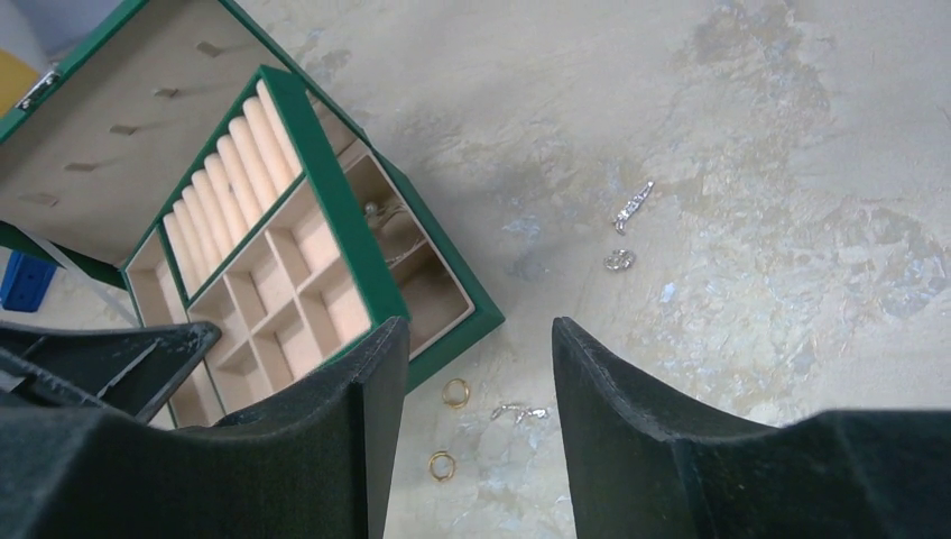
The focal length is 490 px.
Operator: The box at (179, 117), relative to the gripper: left side or right side?
Robot: Confirmed: left.
Operator: Report the distance the box at (179, 117) lies ahead of the fingertips along the gripper's heading.
Robot: The box at (179, 117) is 217 mm ahead.
